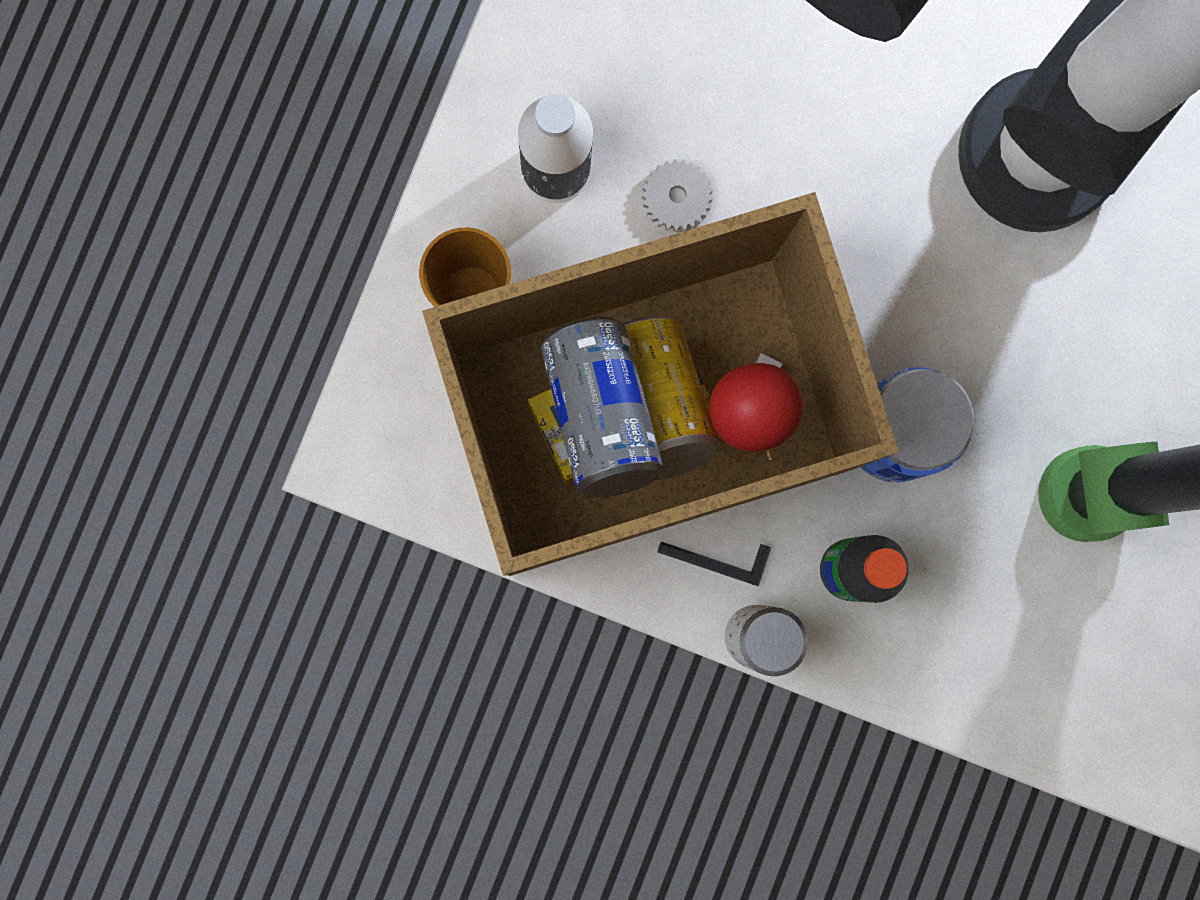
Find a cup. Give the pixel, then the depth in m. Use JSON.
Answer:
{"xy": [462, 265], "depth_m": 1.526}

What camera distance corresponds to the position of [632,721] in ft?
7.18

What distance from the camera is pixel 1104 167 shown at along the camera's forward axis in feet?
4.35

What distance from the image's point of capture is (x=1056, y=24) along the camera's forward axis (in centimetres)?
156.6

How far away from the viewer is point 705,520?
5.014 ft

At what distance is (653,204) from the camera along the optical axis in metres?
1.53

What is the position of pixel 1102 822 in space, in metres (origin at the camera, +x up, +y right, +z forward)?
(-0.450, 0.607, 2.192)

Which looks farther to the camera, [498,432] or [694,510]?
[498,432]

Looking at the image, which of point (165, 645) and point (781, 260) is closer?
point (781, 260)

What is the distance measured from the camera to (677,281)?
58.76 inches

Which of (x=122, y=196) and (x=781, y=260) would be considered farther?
(x=122, y=196)

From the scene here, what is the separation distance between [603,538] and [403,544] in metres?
0.93

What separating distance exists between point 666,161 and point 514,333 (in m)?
0.20

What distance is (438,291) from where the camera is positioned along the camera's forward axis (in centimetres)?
149.9

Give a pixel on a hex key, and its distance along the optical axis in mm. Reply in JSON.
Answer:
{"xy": [719, 565], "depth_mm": 1517}

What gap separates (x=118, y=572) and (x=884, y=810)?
967 millimetres

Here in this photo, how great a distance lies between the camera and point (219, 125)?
7.315 feet

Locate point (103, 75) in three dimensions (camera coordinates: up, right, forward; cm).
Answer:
(46.0, -61.0, 223.1)

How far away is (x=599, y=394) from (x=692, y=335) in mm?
236
